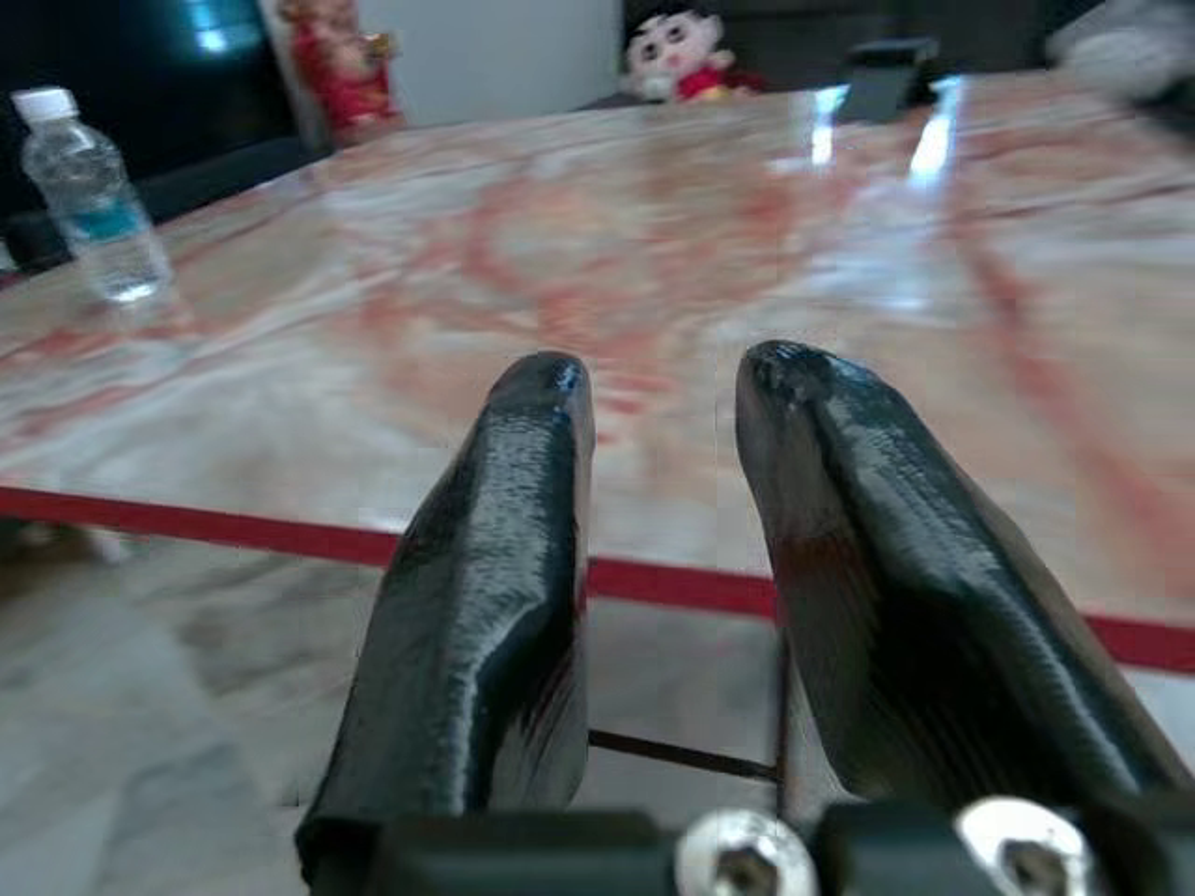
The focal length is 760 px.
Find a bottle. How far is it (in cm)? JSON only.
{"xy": [71, 163], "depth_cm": 50.6}
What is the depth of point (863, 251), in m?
0.417
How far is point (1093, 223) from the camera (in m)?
0.406
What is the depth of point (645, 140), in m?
0.771
